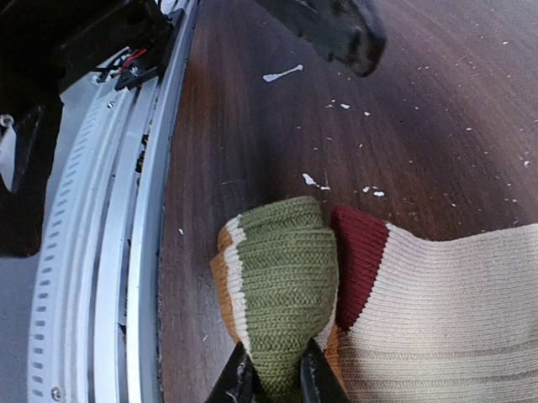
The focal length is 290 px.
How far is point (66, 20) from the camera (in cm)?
7.6
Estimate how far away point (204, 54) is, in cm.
26.1
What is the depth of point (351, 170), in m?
0.145
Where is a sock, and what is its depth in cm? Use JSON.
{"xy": [275, 264], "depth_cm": 8.2}
